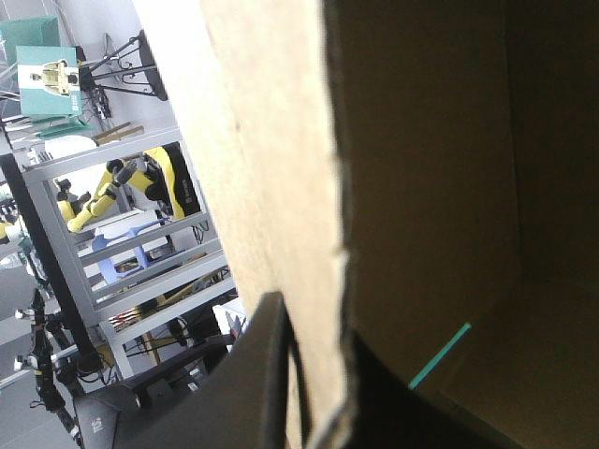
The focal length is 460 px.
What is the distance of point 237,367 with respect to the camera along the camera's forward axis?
81 millimetres

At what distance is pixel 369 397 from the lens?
0.231ft

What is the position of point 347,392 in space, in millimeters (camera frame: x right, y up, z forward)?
(8, -30, 72)

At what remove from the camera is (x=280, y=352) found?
0.086m

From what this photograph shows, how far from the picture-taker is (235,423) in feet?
0.208

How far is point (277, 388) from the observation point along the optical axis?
2.92 inches

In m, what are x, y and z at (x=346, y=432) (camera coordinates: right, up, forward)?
(0.007, -0.030, 0.061)

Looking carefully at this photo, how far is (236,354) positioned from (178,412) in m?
0.019

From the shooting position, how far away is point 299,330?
0.091 metres

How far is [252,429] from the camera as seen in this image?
0.061m

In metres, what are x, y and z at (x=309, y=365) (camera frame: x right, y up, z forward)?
(0.003, -0.032, 0.090)

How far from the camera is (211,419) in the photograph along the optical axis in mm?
65

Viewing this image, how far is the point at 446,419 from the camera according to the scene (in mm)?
64
